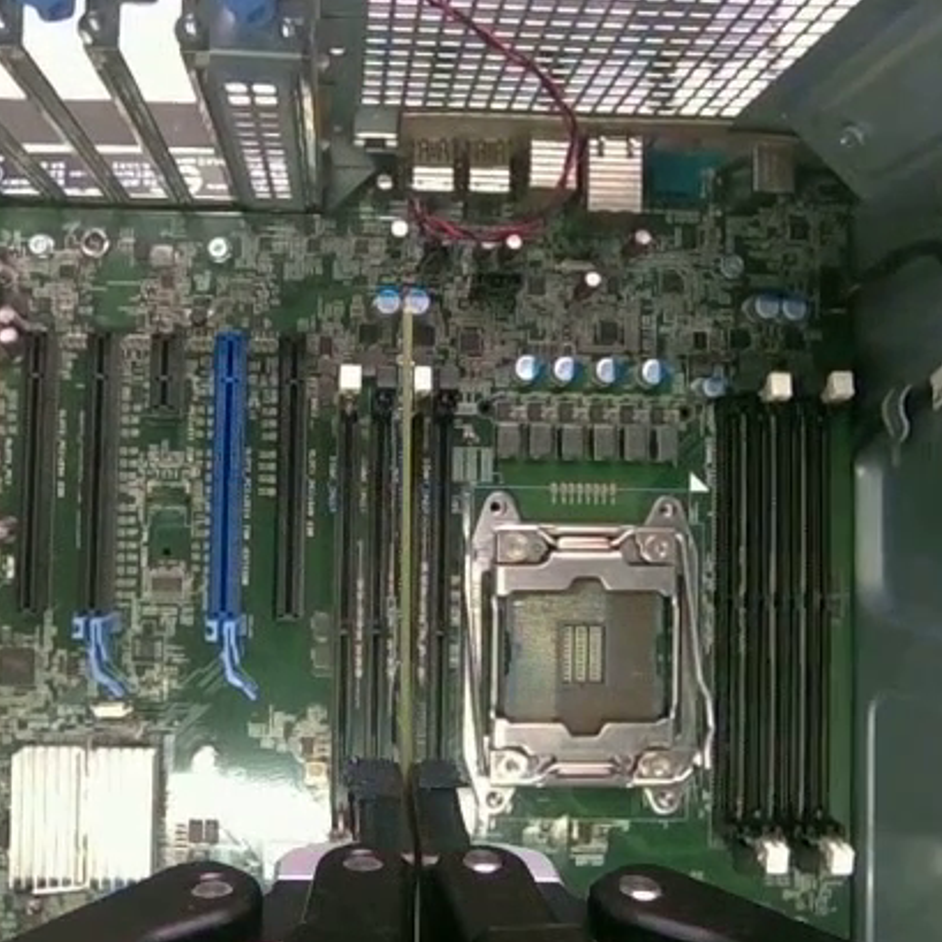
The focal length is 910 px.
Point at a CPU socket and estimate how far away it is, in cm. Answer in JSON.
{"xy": [583, 682], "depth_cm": 29.2}
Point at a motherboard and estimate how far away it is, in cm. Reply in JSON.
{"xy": [256, 500], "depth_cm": 29.4}
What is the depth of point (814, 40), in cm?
21.8
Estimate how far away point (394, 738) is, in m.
0.289
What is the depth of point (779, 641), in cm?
29.4
